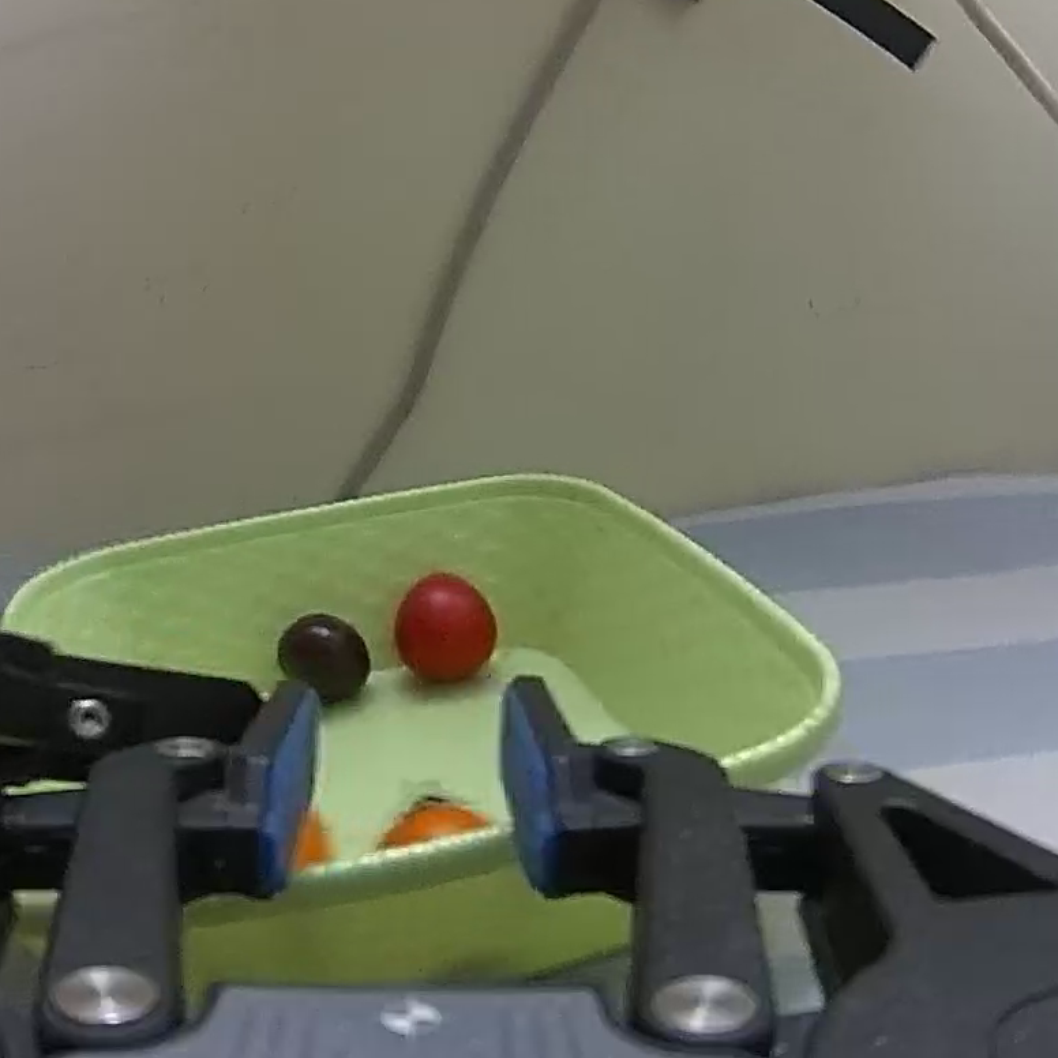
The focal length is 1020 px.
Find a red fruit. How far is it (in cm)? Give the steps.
Location: (446, 626)
Edges: (406, 592), (481, 667)
Size in pixels = sqrt((481 - 406)^2 + (667 - 592)^2) = 106 px
Actual size: about 2.9 cm
Distance = focal length * actual size / size in pixels = 1020 * 2.9 / 106 = 27.9 cm
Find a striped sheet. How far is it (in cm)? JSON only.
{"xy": [1045, 663], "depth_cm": 24.1}
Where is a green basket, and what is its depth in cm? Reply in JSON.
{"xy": [636, 626], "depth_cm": 24.6}
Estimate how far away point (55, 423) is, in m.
0.429
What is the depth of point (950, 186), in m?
0.346
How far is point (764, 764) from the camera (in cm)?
13.7
